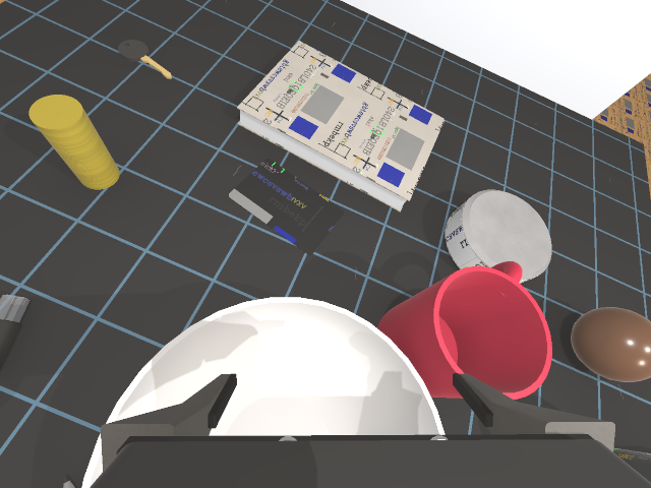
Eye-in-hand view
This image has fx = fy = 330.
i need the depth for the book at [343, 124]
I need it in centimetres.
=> 30.4 centimetres
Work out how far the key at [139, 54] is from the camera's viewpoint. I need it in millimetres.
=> 308 millimetres
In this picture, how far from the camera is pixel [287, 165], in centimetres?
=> 29.7 centimetres
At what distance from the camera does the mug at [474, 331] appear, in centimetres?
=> 23.6 centimetres
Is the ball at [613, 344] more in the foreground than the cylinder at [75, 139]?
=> No
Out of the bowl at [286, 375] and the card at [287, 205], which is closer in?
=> The bowl
